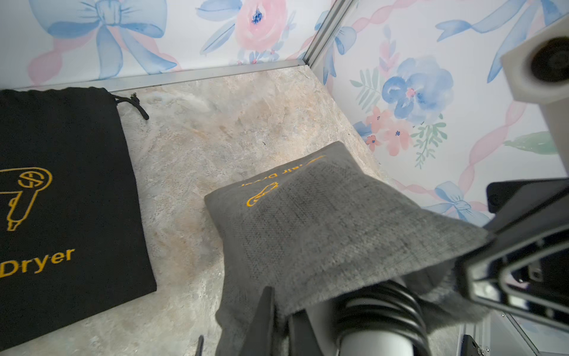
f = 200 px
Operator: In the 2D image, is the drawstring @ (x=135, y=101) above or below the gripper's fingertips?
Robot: above
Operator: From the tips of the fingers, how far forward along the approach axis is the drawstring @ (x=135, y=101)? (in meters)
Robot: roughly 0.25 meters
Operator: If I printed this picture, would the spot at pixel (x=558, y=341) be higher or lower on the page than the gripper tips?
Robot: lower
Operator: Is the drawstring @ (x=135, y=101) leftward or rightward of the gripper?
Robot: left
